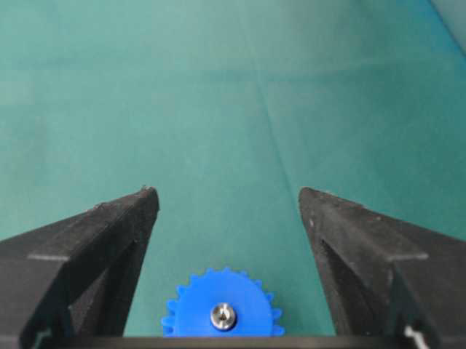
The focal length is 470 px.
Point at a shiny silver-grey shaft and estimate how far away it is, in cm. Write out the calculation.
Location: (223, 315)
Endpoints: (223, 302), (223, 331)
Apparent size = 331 - 302 = 29 px
Physical size ≈ 1.4 cm
Distance from the camera = focal length · physical size / apparent size = 470 · 1.4 / 29 = 22.7 cm
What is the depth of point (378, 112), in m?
0.375
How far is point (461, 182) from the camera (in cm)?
34.4
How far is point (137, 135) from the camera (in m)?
0.347
